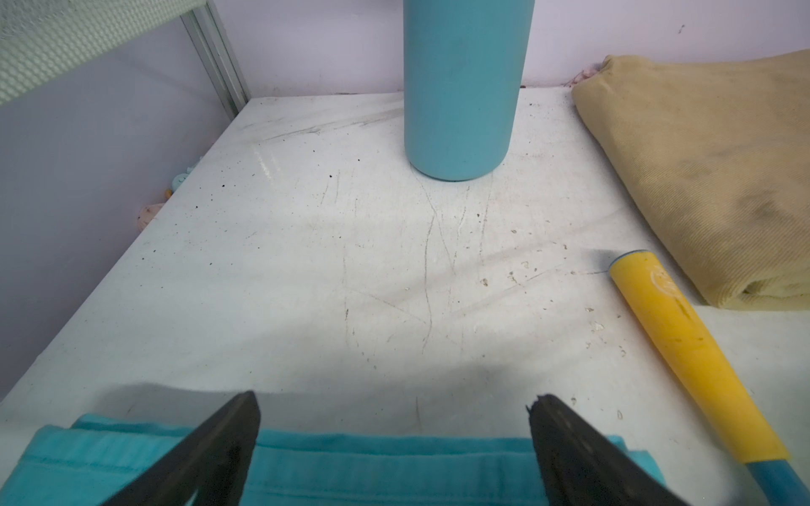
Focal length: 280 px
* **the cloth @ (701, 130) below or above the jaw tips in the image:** above
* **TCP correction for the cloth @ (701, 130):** 25.5 cm right; 6.4 cm up
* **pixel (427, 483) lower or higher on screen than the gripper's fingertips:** lower
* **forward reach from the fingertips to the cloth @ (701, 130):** 19.3 cm
